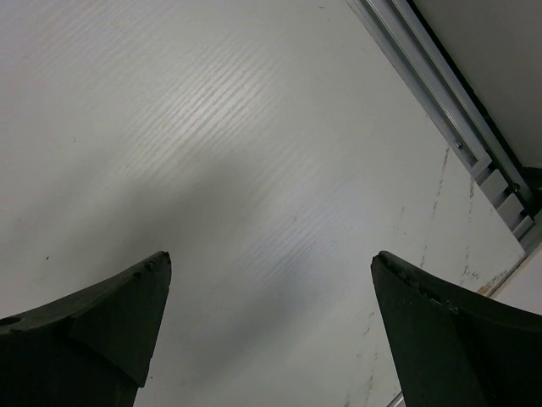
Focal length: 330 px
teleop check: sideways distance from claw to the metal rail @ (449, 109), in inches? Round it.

The off-center distance of the metal rail @ (449, 109) from the gripper centerline is 6 inches to the right.

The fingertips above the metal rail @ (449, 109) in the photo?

No.

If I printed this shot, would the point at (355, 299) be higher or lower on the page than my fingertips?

The point at (355, 299) is lower in the shot.

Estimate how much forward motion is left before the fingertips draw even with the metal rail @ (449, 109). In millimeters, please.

The forward offset of the metal rail @ (449, 109) from the gripper's fingertips along the gripper's axis is 146 millimeters.

